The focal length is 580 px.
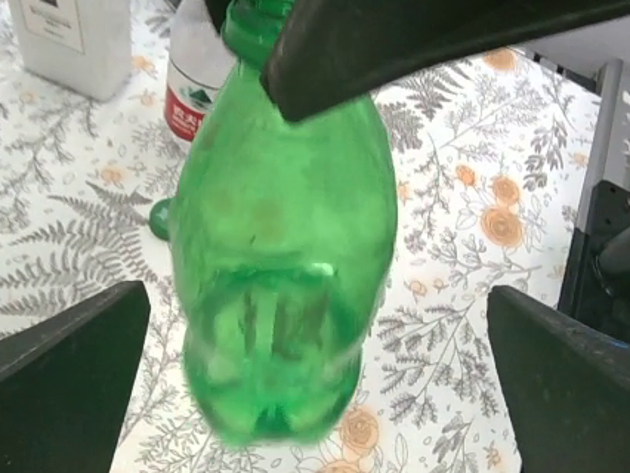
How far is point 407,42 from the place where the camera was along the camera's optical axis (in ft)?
0.329

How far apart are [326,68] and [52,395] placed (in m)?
0.073

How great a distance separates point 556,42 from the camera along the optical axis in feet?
2.133

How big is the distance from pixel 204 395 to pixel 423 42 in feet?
0.406

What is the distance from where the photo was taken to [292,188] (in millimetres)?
130

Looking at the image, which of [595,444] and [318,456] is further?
[318,456]

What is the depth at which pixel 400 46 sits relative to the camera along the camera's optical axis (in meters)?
0.100

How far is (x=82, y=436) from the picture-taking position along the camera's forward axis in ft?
0.369

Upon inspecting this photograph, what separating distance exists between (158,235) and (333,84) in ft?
1.102

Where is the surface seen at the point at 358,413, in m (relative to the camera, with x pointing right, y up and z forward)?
(0.029, -0.118, 0.390)

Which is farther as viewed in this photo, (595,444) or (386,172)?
(386,172)

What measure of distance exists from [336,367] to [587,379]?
0.263 feet

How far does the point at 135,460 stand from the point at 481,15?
0.327 m

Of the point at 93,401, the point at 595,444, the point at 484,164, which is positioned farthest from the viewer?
the point at 484,164

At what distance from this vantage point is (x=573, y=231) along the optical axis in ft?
1.693

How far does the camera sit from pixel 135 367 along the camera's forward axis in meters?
0.144

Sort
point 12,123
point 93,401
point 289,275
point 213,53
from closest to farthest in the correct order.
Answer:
point 93,401 < point 289,275 < point 213,53 < point 12,123

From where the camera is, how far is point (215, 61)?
369mm

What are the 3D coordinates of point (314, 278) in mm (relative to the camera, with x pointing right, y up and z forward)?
(0, -10, 140)

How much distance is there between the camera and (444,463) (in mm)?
388

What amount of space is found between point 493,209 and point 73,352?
1.470 feet

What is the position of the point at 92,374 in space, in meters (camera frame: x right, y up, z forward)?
(-0.045, -0.028, 0.117)

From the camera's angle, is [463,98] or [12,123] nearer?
[12,123]
